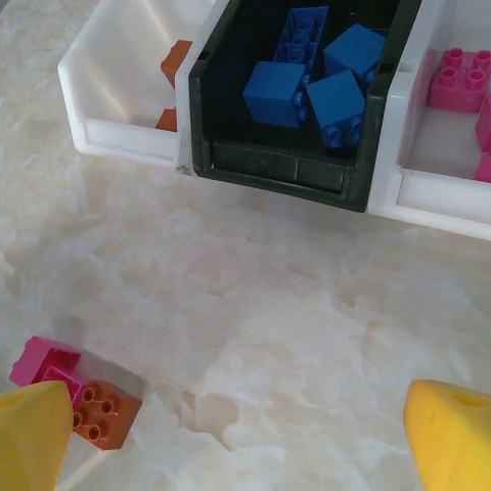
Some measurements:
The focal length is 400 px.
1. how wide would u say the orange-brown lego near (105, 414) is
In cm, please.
approx. 3.5 cm
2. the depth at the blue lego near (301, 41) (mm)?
approx. 310 mm
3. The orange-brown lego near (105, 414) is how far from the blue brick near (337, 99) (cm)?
approx. 24.5 cm
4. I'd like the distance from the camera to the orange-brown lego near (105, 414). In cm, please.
approx. 24.1 cm
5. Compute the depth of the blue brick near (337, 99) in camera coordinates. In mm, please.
approx. 261 mm
